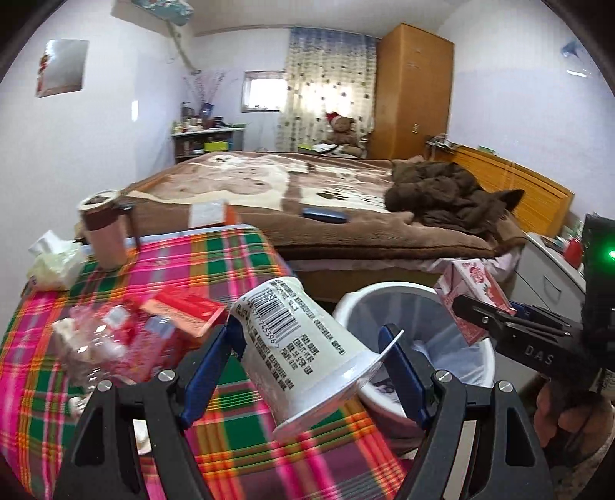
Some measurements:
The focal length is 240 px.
Is the white yogurt cup at pixel (300, 346) located more distant from the camera compared to the bed at pixel (346, 200)?
A: Yes B: No
B
How much distance separates the camera from point (316, 269)?
A: 460 millimetres B: 644 millimetres
B
does the plaid tablecloth at pixel (215, 254) sit further than 200 millimetres away from the lens
A: No B: Yes
B
Say the depth of point (186, 392).
A: 125 millimetres B: 66 millimetres
B
what is distance of the white trash bin at pixel (388, 296) to the camera
A: 3795 millimetres B: 369 millimetres C: 802 millimetres D: 1744 millimetres
B
ok so the red box at pixel (185, 308) and point (388, 314), which one is further away from the camera in this shot
A: point (388, 314) B: the red box at pixel (185, 308)
A
Tell me the distance between the plaid tablecloth at pixel (215, 254) and point (141, 157).
A: 3916 millimetres B: 8103 millimetres C: 915 millimetres D: 1893 millimetres
D
